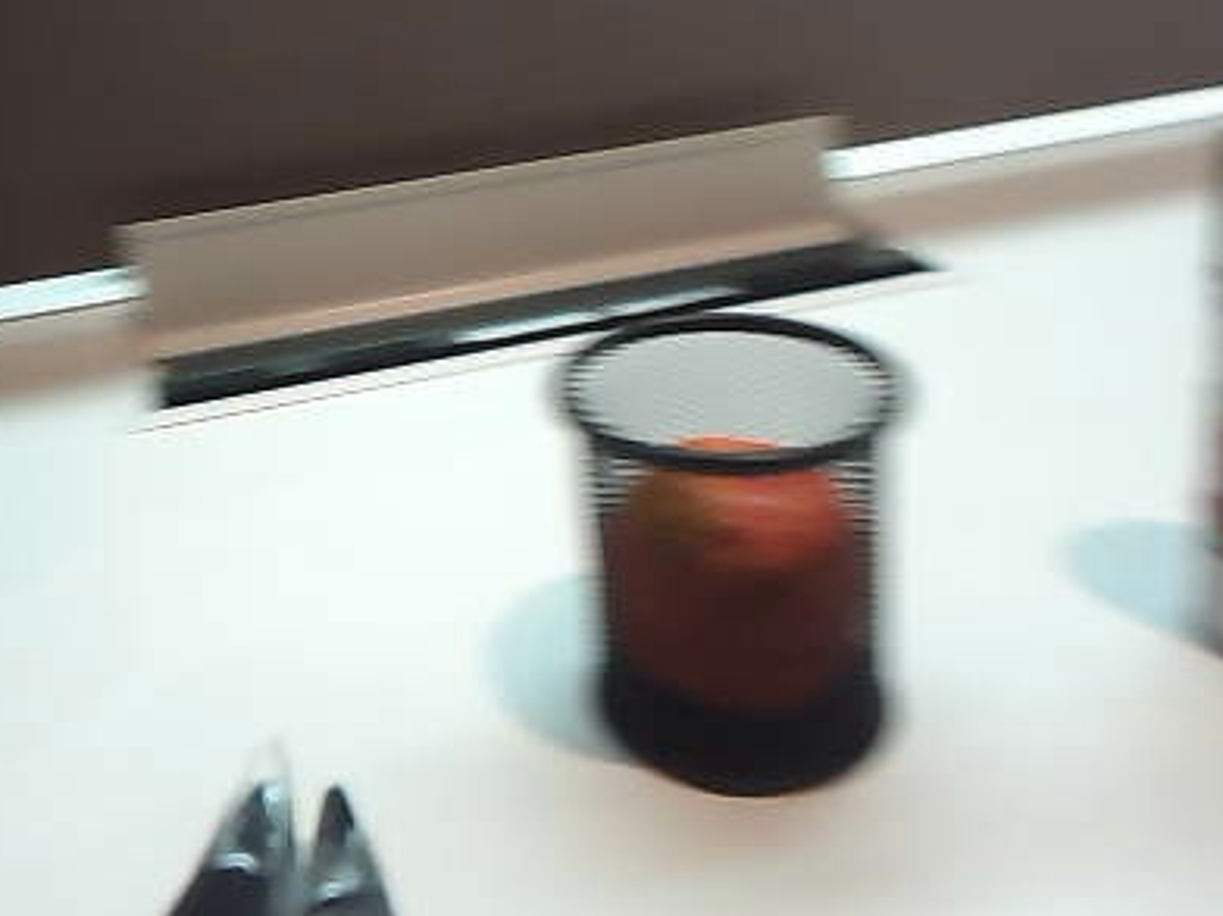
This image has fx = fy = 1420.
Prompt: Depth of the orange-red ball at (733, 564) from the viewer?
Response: 35.0 centimetres

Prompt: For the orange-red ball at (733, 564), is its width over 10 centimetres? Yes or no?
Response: No

